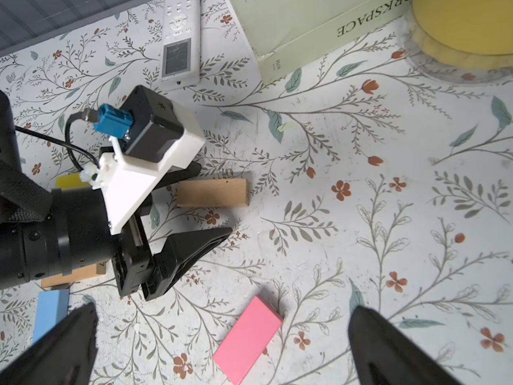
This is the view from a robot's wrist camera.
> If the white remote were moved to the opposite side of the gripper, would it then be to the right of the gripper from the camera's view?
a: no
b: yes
b
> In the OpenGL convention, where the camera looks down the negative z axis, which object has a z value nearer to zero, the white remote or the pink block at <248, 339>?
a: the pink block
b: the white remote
a
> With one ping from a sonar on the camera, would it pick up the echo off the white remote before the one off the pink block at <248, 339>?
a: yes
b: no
b
